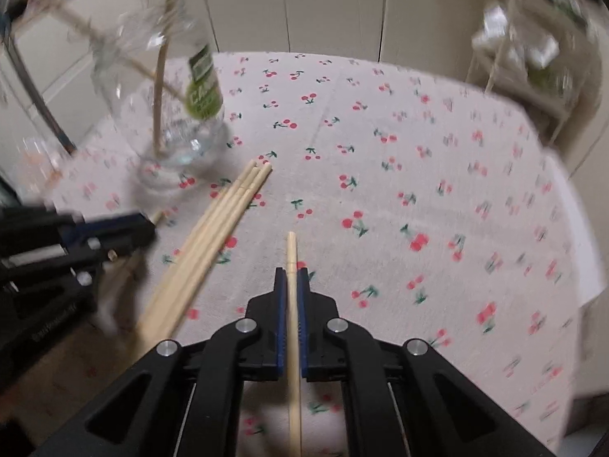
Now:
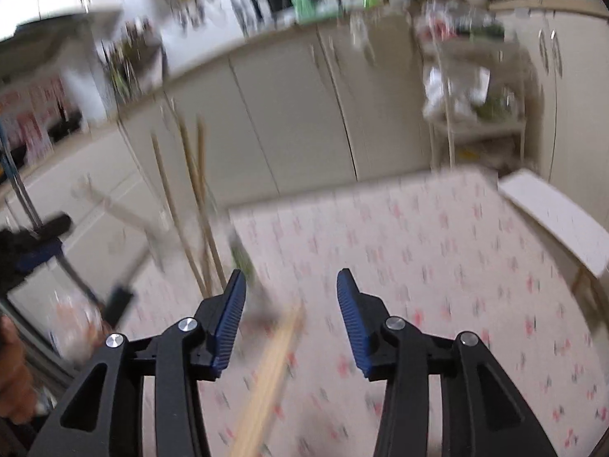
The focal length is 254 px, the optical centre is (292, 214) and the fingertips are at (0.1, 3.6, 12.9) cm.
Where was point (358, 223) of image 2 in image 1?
[373, 97]
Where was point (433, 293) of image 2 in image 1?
[445, 216]
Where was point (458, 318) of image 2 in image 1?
[467, 262]
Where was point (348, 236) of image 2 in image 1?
[356, 106]
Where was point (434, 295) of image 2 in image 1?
[446, 220]
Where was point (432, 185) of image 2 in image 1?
[472, 96]
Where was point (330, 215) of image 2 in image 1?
[341, 76]
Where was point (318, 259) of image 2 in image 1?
[309, 118]
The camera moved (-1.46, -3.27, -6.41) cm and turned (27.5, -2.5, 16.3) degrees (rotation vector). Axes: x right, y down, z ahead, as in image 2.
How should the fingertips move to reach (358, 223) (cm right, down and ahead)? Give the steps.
Same point in image 1: (373, 97)
Lens distortion: too large to triangulate
Depth ≈ 30.2 cm
Right of the camera ≈ 8.1 cm
Down from the camera ≈ 1.1 cm
From the fingertips = (right, down, depth) - fingertips = (8.1, 1.1, 30.2) - (0.1, 3.6, 12.9) = (8.0, -2.5, 17.3) cm
Would closing now pinch that exact spot? no
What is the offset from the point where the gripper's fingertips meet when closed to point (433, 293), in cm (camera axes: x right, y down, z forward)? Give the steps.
Same point in image 1: (445, 216)
Lens distortion: too large to triangulate
Depth ≈ 19.1 cm
Right of the camera ≈ 12.4 cm
Down from the camera ≈ 6.9 cm
From the fingertips = (right, down, depth) - fingertips = (12.4, 6.9, 19.1) - (0.1, 3.6, 12.9) = (12.3, 3.3, 6.2) cm
Would closing now pinch that exact spot? no
